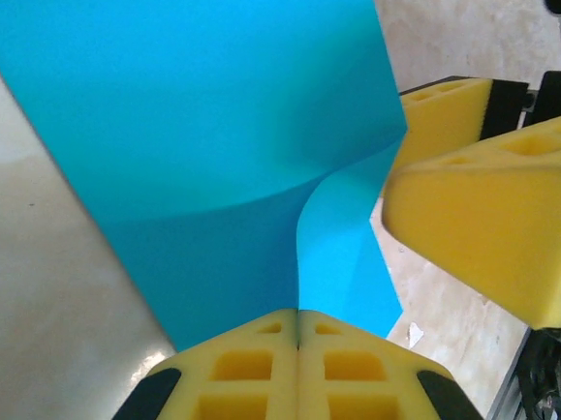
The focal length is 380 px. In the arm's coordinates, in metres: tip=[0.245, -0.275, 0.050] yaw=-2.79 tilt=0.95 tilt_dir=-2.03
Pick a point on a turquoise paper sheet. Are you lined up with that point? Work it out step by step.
Turquoise paper sheet: at (186, 101)
Where the gripper would land if lowered vertically: (223, 312)
Offset right in the image ≈ -0.019 m
Offset up in the image ≈ 0.060 m
Image right, in the arm's axes = (cos(yaw), sin(yaw)) = (cos(-2.79), sin(-2.79)) = (-0.939, -0.344)
Image up, in the arm's axes = (-sin(yaw), cos(yaw)) = (0.344, -0.939)
Move = offset right * image right + offset up * image up = -0.019 * (-0.939, -0.344) + 0.060 * (0.344, -0.939) = (0.038, -0.050) m
Target = tip + move = (0.245, -0.275) + (0.038, -0.050) = (0.283, -0.325) m
Distance to move = sqrt(0.038^2 + (-0.050)^2) = 0.063 m
Lined up (within 0.02 m)? 0.063 >= 0.02, so no
